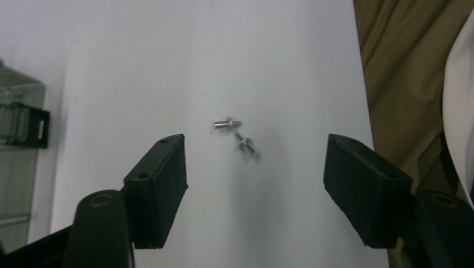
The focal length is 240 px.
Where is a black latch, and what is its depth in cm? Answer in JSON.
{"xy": [19, 128], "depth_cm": 15.0}
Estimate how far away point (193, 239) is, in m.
0.147
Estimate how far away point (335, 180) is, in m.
0.093
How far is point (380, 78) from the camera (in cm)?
19.7
